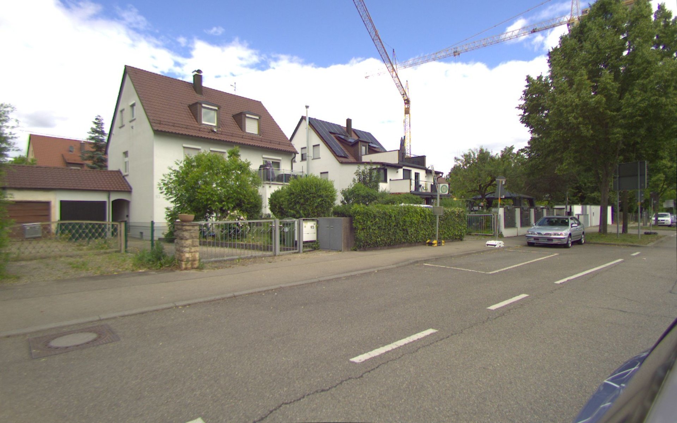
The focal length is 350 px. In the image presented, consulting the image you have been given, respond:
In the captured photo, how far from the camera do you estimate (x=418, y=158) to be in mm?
35278

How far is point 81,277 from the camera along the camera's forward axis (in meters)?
6.78

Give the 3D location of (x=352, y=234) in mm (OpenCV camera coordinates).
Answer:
(645, 897, 12037)

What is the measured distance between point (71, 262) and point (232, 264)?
417 centimetres

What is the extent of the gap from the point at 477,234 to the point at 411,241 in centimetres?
790

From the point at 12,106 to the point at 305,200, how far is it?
27.3 ft

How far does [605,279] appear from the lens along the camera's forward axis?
308 inches

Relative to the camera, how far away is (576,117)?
55.0 feet

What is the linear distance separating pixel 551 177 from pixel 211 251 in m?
26.3

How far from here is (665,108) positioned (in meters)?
15.5

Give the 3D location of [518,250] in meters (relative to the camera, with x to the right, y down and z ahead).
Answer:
(7.22, 1.61, 13.69)

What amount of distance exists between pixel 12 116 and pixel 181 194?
389 inches

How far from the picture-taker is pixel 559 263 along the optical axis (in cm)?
1019

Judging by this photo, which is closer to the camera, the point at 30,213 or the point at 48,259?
the point at 48,259

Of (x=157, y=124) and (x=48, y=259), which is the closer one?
(x=48, y=259)

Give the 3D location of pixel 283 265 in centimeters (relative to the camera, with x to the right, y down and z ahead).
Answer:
(-128, 141, 885)

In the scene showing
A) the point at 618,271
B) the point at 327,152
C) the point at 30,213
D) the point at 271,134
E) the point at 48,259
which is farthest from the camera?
the point at 327,152

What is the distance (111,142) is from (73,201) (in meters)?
6.77

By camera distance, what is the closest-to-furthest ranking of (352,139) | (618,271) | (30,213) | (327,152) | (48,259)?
(618,271) → (48,259) → (30,213) → (327,152) → (352,139)

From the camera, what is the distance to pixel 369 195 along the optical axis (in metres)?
24.7

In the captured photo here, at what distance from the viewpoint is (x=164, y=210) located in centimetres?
2108

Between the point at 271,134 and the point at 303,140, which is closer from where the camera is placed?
the point at 271,134

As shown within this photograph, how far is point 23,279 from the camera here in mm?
6675
